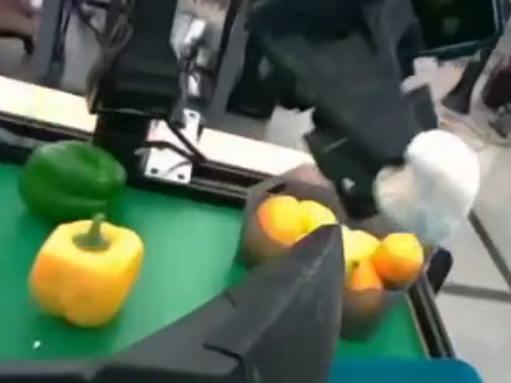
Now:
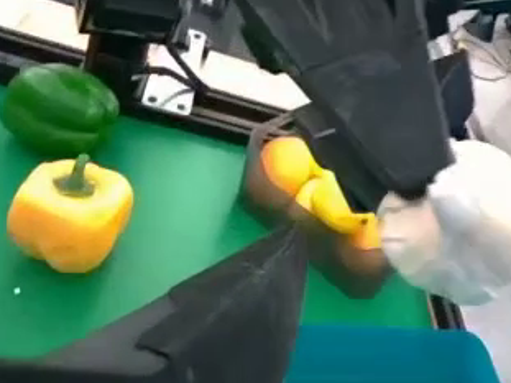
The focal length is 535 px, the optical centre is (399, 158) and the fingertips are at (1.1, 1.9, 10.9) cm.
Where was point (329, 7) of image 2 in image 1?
[333, 54]
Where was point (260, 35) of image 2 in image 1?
[285, 77]
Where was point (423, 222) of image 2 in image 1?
[404, 179]
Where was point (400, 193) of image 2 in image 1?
[388, 163]
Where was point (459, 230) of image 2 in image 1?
[426, 177]
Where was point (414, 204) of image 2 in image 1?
[399, 169]
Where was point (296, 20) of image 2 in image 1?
[313, 62]
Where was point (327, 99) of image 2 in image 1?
[336, 110]
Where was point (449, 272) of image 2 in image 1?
[423, 210]
